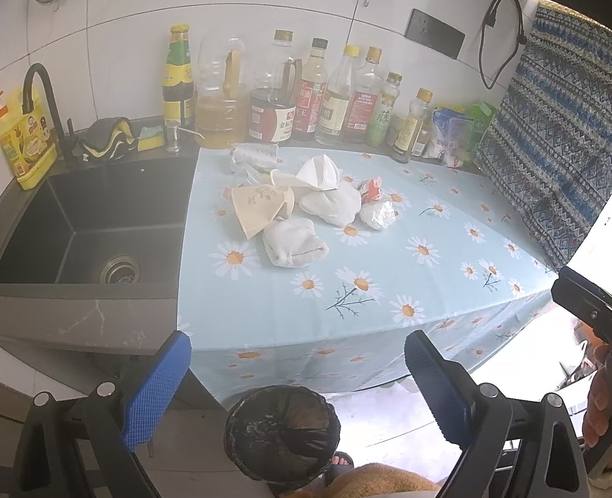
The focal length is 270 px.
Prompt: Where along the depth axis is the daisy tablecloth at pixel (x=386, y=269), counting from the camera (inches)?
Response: 15.3 inches

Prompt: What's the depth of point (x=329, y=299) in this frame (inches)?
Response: 13.3 inches

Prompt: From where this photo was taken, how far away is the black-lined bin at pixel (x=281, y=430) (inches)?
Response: 23.4 inches

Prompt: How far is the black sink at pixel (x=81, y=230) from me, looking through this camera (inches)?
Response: 20.8 inches

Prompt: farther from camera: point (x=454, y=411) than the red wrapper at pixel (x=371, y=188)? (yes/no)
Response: No

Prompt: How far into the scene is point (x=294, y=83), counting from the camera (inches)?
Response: 17.9 inches

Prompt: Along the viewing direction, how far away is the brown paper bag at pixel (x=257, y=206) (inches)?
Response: 13.9 inches

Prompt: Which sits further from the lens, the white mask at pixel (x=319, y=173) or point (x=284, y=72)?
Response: Point (x=284, y=72)

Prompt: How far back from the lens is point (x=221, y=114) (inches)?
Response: 18.5 inches

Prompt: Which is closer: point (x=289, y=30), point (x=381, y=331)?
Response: Point (x=381, y=331)

